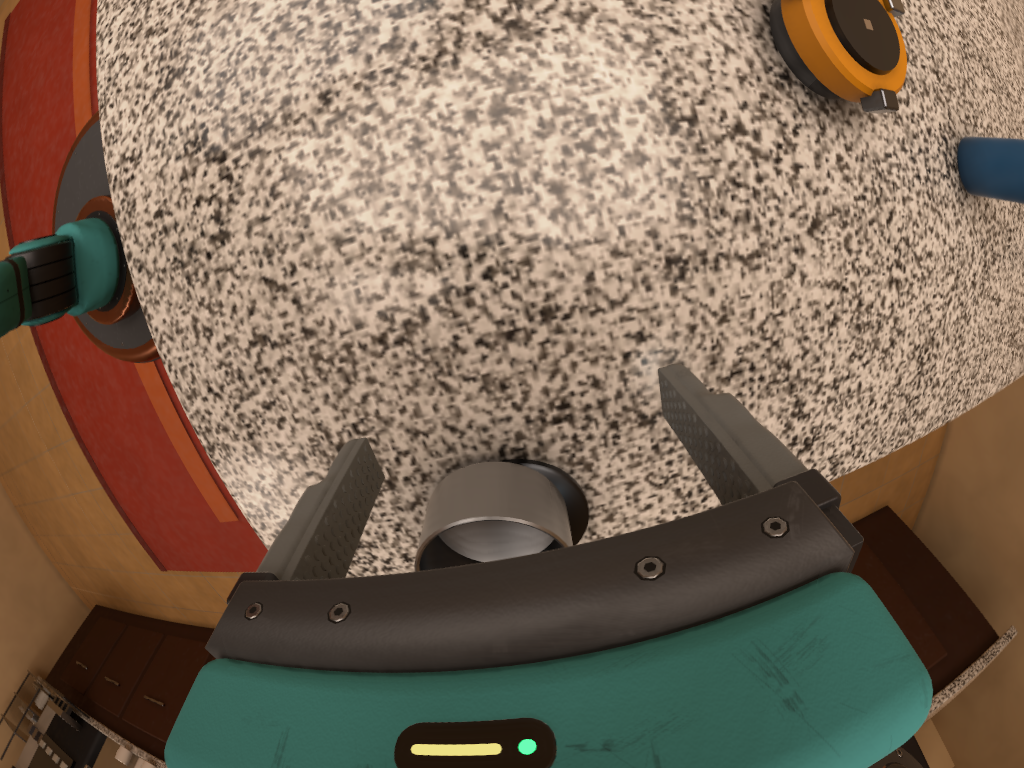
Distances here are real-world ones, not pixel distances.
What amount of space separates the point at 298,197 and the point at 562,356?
220 millimetres

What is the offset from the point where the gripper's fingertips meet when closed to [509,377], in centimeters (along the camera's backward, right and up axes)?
(-14.6, -0.2, 2.1)

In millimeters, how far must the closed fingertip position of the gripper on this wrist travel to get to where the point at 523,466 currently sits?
166

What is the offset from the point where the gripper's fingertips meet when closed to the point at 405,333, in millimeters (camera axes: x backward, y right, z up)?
(-132, -75, 51)

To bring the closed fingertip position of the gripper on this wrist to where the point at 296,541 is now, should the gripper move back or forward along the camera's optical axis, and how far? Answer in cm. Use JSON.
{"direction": "back", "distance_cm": 5.3}

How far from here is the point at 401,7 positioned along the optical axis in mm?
191

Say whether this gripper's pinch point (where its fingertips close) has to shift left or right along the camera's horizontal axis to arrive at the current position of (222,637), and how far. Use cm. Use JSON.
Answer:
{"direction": "left", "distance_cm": 5.4}

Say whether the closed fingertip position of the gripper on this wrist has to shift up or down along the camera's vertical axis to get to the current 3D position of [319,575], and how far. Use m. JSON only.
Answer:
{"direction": "down", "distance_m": 0.037}

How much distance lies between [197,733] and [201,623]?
2890 mm

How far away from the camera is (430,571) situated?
0.211 feet

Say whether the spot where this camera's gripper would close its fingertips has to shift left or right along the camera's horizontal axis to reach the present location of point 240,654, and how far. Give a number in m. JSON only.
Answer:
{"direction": "left", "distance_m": 0.047}

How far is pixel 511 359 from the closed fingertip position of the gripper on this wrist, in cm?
14.4

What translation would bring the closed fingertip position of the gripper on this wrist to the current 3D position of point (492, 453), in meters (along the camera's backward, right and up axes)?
(-0.171, -0.016, -0.038)

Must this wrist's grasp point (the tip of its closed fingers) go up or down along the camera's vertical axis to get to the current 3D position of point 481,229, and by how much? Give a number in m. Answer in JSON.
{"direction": "up", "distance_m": 0.116}

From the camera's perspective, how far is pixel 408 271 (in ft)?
0.88

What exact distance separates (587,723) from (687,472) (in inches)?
13.18

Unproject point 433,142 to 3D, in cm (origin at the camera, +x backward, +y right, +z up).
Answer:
(-23.3, -5.0, 15.5)

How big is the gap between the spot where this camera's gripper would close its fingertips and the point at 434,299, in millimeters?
153

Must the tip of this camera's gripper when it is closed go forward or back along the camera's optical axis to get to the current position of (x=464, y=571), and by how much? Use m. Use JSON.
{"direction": "back", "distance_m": 0.089}

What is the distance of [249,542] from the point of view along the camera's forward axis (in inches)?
54.56
